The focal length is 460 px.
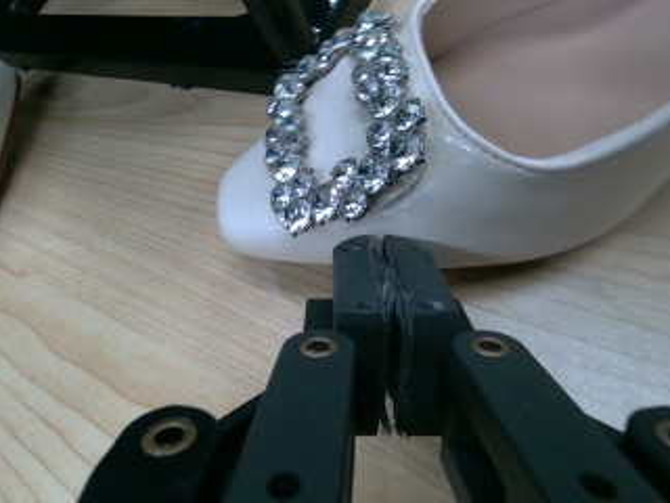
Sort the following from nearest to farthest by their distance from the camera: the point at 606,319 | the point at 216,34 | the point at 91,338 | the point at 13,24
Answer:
the point at 606,319
the point at 91,338
the point at 216,34
the point at 13,24

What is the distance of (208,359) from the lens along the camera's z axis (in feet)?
0.459

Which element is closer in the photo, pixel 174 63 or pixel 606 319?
pixel 606 319

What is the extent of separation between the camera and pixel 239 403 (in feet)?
0.427

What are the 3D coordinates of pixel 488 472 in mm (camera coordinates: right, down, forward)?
(22, 32, 65)

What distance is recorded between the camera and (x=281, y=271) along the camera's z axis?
14.4 centimetres

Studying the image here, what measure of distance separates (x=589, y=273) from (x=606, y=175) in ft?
0.095

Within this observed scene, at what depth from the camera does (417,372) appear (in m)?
0.076

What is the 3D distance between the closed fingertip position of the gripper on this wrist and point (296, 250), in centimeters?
2.1

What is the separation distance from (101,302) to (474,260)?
0.430 feet

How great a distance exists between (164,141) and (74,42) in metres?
0.093

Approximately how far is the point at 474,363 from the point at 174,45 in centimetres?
19.2

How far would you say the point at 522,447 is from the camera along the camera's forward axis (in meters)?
0.051

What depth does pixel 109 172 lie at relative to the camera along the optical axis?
19.6 centimetres

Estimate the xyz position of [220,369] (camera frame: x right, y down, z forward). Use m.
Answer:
(-0.034, 0.036, 0.137)

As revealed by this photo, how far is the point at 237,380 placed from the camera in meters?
0.134

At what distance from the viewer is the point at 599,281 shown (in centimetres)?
11.2

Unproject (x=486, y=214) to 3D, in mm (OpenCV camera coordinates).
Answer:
(34, -8, 103)

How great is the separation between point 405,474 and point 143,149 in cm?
16.2

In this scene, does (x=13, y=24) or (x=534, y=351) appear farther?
(x=13, y=24)

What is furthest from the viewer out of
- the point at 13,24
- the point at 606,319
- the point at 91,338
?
the point at 13,24

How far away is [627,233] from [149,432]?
116 mm

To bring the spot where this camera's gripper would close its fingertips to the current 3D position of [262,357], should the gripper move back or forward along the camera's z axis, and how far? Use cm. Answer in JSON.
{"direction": "forward", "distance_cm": 2.2}

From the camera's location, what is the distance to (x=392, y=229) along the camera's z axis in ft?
0.314

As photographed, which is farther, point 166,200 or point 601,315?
point 166,200

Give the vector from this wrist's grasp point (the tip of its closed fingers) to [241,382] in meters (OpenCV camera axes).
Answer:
(-0.037, 0.032, 0.021)

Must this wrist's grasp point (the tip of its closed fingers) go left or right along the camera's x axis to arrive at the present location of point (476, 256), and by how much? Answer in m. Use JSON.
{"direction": "right", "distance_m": 0.025}
